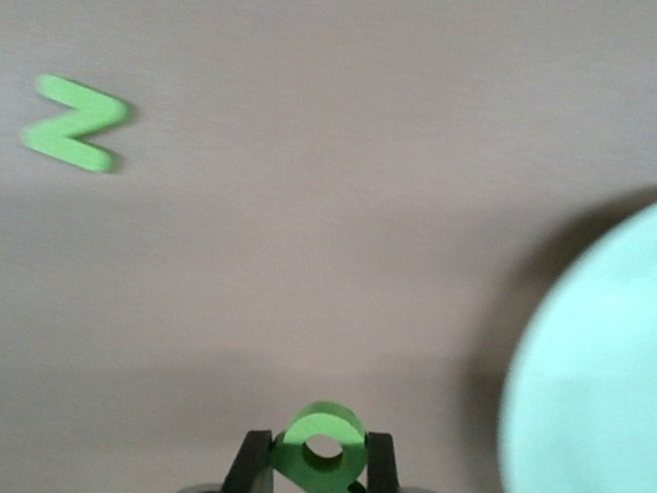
So how far away from us is the surface at (193,278) in this picture in metres? Format: JSON Answer: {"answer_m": 0.221}
From where this photo was taken, how far away is the surface at (510,89) in metres? Format: JSON Answer: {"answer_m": 0.210}
I'd like to know the distance between the surface at (326,6) and the surface at (625,176). In metres, please. Format: JSON Answer: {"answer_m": 0.135}
